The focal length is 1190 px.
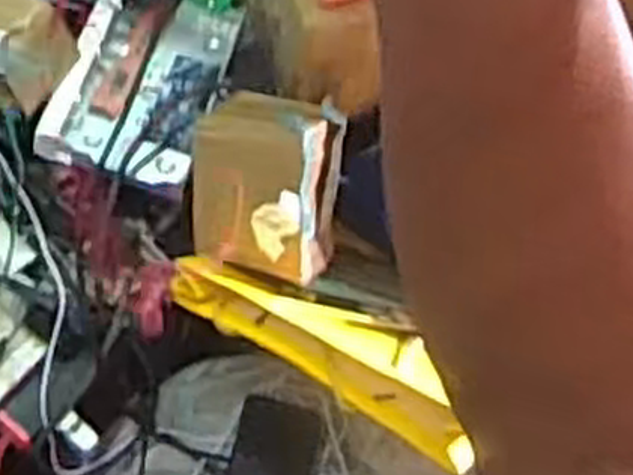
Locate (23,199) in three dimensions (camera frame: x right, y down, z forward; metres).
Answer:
(-0.265, -0.035, 1.049)

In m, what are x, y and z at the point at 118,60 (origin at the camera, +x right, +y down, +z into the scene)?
(-0.184, -0.164, 1.081)

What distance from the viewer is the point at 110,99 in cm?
107.6

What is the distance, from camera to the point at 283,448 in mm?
1119

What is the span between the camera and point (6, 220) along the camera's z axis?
106.0cm

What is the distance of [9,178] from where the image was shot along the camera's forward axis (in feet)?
3.484

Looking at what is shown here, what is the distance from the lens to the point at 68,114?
3.352 ft

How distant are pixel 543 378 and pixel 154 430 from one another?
31.36 inches

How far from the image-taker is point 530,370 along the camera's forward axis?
37.8 centimetres

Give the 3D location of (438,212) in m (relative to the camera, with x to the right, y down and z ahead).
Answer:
(0.037, -0.008, 0.374)

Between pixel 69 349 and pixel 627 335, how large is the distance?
74.0 centimetres

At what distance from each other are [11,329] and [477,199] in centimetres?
75.4

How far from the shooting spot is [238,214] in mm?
1010

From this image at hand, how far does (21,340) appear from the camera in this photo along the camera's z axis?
1034mm

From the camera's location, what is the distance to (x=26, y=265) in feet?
3.425
